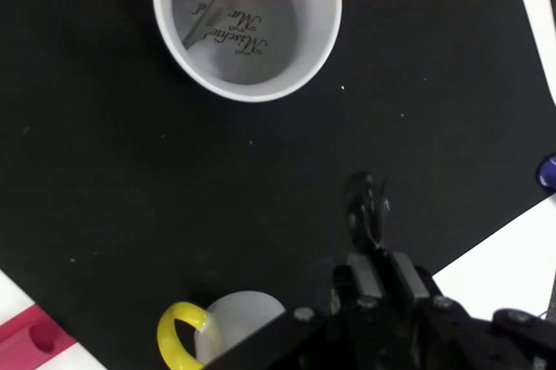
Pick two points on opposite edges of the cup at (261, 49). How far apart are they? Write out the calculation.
True size ~ 7.8 cm
Edges: (169, 49), (331, 49)
Size in the image = 331 - 169 = 162 px
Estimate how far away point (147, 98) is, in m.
0.298
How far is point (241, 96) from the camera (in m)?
0.218
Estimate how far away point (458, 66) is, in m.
0.348
